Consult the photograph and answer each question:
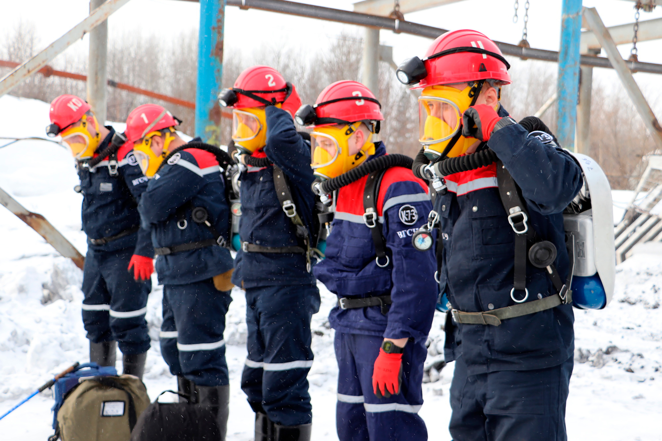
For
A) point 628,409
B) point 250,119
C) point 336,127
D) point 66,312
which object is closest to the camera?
point 336,127

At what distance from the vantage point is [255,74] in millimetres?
3906

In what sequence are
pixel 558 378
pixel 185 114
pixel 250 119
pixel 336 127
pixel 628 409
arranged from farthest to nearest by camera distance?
pixel 185 114
pixel 628 409
pixel 250 119
pixel 336 127
pixel 558 378

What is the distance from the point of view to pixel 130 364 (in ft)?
16.4

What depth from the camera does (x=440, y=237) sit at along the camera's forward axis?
258 centimetres

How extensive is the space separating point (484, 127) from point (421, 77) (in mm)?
403

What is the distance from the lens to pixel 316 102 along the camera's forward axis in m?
3.31

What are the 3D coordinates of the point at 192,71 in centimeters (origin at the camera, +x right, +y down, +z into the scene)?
(-752, -809, 3134)

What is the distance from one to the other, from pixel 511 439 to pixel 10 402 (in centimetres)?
430

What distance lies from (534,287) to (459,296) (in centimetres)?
30

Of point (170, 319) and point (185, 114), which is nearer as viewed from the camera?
point (170, 319)

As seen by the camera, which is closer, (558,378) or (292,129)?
(558,378)

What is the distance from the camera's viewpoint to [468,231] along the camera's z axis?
227 cm

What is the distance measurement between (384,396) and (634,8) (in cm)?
793

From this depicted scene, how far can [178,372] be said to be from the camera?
428 cm

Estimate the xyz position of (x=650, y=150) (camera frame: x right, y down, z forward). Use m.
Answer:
(13.26, -2.91, 23.98)

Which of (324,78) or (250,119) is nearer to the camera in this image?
(250,119)

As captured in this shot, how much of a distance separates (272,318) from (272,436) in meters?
0.77

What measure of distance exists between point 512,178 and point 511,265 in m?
0.33

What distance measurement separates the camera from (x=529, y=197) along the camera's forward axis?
201 cm

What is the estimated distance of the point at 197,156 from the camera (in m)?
4.16

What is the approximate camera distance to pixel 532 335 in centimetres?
214

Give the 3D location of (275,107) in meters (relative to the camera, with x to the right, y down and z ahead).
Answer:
(-0.36, -0.73, 3.77)
